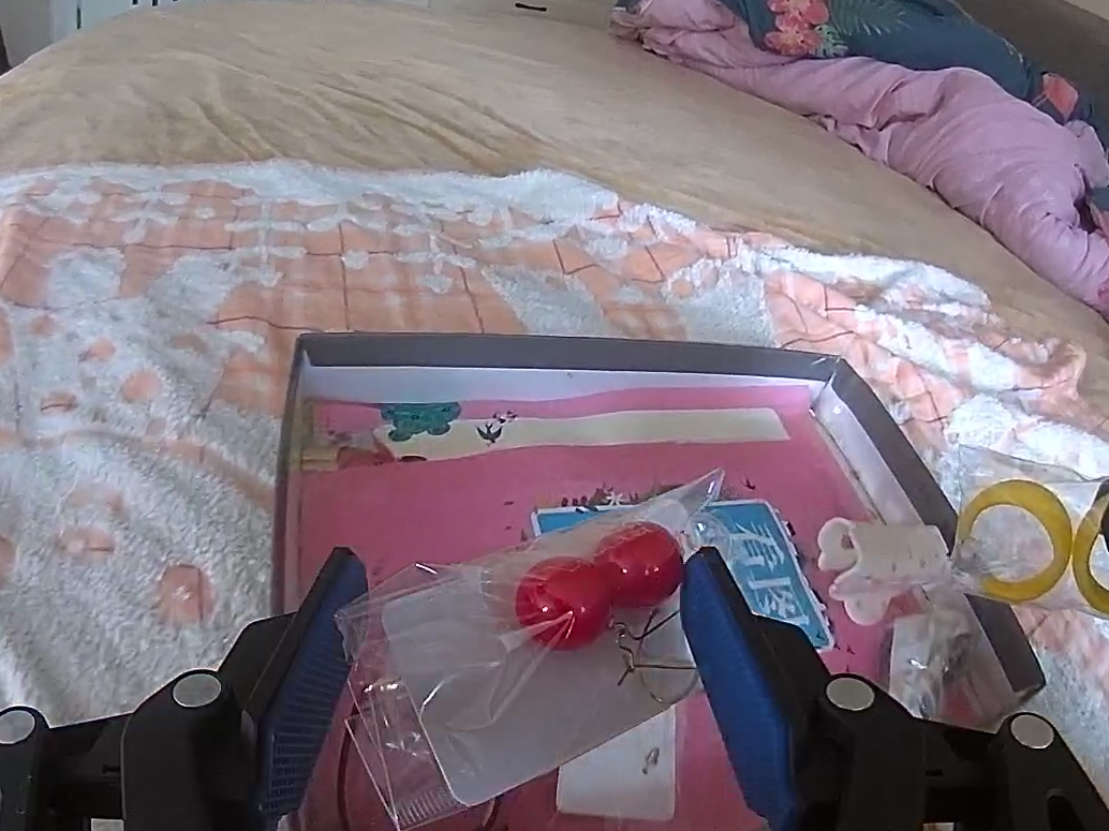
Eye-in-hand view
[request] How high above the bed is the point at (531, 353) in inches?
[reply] Around 1.2 inches.
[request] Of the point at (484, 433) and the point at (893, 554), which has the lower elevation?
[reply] The point at (484, 433).
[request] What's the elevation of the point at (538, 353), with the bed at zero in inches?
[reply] Around 1.2 inches.
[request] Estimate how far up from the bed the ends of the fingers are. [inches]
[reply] Around 4.0 inches.
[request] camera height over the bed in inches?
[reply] Around 8.3 inches.
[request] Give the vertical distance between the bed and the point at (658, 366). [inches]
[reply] Around 1.0 inches.
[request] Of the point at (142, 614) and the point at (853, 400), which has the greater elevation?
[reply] The point at (853, 400).
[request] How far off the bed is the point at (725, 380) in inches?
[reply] Around 0.8 inches.
